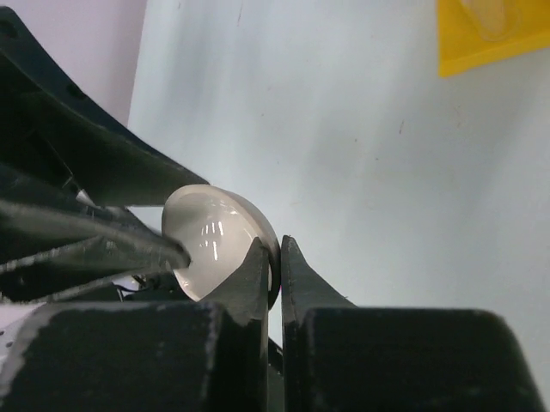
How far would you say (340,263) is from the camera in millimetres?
291

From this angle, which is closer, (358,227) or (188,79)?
(358,227)

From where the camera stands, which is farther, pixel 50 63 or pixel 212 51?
pixel 212 51

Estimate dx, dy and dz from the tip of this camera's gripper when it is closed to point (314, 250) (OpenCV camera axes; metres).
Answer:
(0.034, 0.022, 0.162)

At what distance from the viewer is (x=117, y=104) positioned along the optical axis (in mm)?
601

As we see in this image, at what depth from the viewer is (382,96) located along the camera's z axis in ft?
0.862

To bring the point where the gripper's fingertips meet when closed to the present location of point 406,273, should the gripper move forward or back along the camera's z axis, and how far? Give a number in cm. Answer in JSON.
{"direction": "forward", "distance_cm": 10.3}

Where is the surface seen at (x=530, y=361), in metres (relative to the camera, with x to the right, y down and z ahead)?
(0.153, 0.093, 0.202)

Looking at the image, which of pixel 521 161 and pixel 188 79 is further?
pixel 188 79

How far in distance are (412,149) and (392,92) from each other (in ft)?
0.158

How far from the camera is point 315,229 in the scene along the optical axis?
0.309 meters

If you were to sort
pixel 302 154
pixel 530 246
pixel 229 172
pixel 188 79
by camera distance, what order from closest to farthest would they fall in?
1. pixel 530 246
2. pixel 302 154
3. pixel 229 172
4. pixel 188 79

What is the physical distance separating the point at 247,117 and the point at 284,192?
100mm

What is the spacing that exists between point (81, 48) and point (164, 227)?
0.530m

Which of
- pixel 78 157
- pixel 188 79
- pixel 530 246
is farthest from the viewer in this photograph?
pixel 188 79

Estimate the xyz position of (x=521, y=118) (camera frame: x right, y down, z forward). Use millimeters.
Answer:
(148, -55, 203)

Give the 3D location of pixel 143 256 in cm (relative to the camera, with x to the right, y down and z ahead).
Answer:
(-5.8, 2.1, 14.4)

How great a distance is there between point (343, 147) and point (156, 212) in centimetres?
33.3

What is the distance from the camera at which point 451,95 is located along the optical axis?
0.229 meters

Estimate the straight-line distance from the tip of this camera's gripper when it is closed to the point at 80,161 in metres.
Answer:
0.105

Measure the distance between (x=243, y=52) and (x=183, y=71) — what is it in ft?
0.405

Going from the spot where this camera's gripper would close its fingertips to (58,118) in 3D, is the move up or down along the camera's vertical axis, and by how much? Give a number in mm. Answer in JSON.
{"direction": "up", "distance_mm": 57}

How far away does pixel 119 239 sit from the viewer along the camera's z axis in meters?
0.137

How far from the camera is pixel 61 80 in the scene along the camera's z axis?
151 mm

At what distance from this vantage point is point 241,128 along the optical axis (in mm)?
375

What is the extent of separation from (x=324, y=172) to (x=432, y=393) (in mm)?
278

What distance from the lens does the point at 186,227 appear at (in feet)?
0.514
